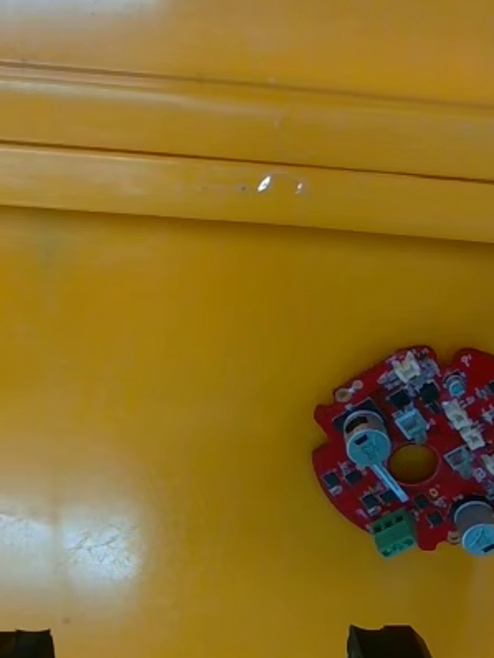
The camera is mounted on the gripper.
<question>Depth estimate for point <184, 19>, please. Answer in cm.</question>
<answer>21.1 centimetres</answer>
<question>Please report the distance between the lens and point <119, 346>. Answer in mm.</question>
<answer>244 millimetres</answer>
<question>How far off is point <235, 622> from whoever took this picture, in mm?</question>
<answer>292 millimetres</answer>
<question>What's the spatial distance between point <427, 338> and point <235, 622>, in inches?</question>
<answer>6.1 inches</answer>
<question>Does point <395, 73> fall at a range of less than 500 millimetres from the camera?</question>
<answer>Yes</answer>
